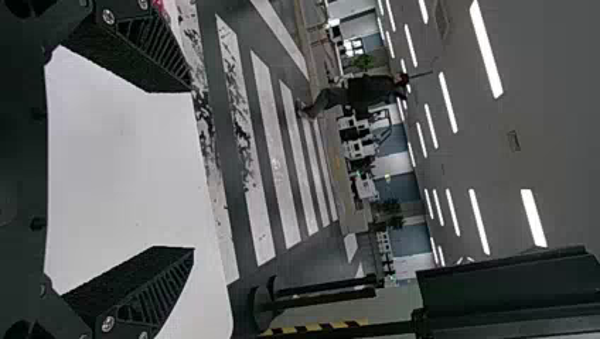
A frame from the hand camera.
depth reading for pixel 471,325: 1.25m
range to pixel 50,125: 0.38m
deeper of pixel 290,312 and pixel 306,192: pixel 306,192
measured depth of pixel 371,260: 11.36m
farthest of pixel 275,84 and pixel 401,233: pixel 401,233
distance from pixel 275,84 to pixel 371,260: 9.02m
